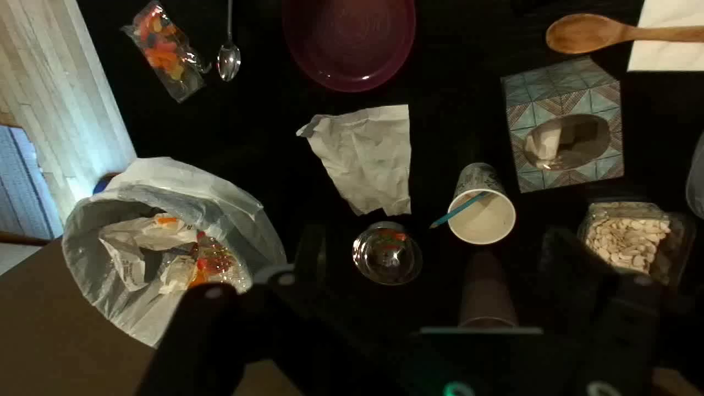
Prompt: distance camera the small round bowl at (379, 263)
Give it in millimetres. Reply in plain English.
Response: The small round bowl at (379, 263) sits 711 millimetres from the camera.

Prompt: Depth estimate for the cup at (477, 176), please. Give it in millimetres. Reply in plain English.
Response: The cup at (477, 176) lies at roughly 569 millimetres from the camera.

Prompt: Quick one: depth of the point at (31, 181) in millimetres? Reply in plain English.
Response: Relative to the camera, the point at (31, 181) sits at a depth of 2048 millimetres.

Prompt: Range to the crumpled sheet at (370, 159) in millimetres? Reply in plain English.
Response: The depth of the crumpled sheet at (370, 159) is 648 millimetres.

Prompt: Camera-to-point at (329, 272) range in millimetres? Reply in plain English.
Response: From the lens, the point at (329, 272) is about 811 millimetres away.

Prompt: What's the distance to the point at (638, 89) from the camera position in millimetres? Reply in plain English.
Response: The point at (638, 89) is at a depth of 523 millimetres.

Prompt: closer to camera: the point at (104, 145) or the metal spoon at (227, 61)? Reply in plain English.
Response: The nearer to the camera, of the point at (104, 145) and the metal spoon at (227, 61), is the metal spoon at (227, 61).

